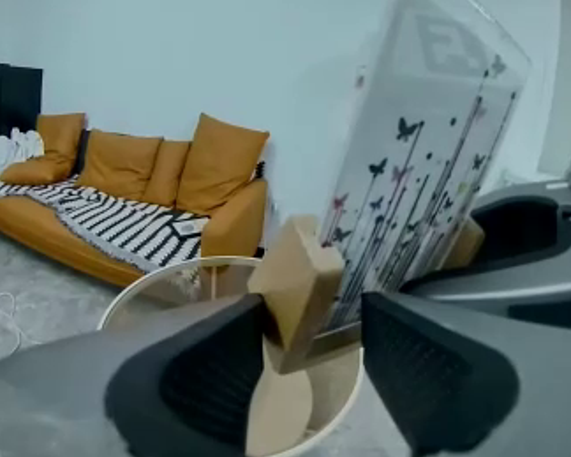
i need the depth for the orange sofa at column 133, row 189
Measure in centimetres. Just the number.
121.8

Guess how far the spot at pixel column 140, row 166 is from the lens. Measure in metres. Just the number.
1.227

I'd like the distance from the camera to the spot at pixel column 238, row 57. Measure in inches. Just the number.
43.6

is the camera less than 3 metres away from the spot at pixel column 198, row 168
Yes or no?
Yes.

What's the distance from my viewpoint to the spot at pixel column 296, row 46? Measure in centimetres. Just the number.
105.0

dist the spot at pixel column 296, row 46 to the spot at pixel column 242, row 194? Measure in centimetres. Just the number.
74.5

